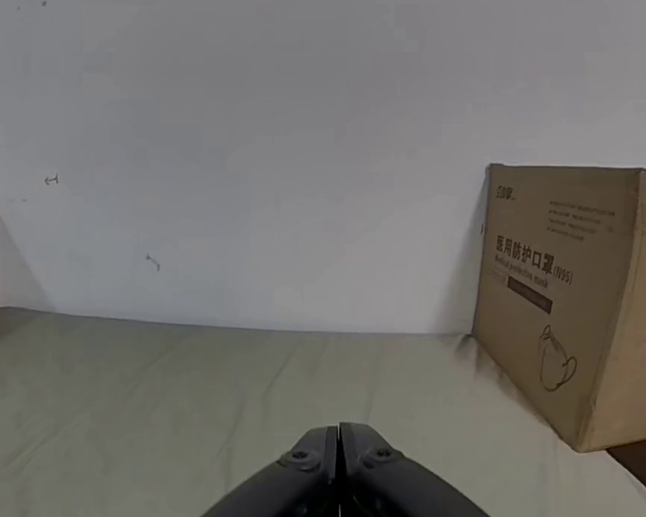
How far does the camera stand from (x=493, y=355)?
1.02m

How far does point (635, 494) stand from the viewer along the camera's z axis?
0.48 meters

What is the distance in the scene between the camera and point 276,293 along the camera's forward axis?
3.785ft

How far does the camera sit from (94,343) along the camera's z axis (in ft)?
3.10

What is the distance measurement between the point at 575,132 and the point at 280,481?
1325mm

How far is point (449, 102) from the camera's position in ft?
3.48

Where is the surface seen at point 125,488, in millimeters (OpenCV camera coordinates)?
(-276, 319, 499)

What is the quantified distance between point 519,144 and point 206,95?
0.87 meters

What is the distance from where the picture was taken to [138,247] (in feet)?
3.65

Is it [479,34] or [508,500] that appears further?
[479,34]

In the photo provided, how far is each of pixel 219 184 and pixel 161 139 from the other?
7.92 inches

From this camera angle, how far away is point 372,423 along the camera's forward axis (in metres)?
0.72

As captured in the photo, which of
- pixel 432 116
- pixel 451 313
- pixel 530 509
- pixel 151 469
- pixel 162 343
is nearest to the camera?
pixel 530 509

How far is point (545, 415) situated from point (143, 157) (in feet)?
3.74

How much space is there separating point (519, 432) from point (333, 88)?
35.64 inches

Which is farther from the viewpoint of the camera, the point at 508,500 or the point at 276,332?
the point at 276,332

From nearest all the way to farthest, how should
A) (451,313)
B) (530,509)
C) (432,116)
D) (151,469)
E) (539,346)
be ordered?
(530,509)
(151,469)
(539,346)
(432,116)
(451,313)

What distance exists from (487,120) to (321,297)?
67.3 cm

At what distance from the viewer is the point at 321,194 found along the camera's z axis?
1.10 meters

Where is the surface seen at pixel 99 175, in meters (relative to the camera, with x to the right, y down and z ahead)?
(-0.625, -0.225, 1.068)

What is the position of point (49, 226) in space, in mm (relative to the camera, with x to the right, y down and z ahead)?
(-805, -88, 1089)

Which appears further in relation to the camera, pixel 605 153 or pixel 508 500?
pixel 605 153

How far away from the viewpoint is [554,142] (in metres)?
1.09
